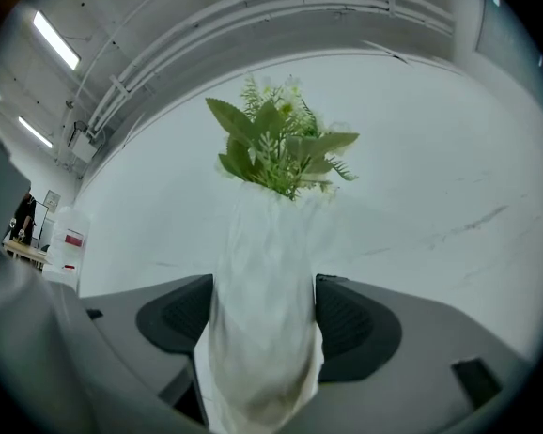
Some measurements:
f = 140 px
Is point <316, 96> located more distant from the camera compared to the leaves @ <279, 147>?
yes
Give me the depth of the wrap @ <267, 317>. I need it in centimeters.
7.2 centimeters
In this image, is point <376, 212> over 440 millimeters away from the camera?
no
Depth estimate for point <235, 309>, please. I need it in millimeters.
74 millimeters
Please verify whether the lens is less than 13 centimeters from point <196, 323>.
yes
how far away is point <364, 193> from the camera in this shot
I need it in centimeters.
28.7 centimeters
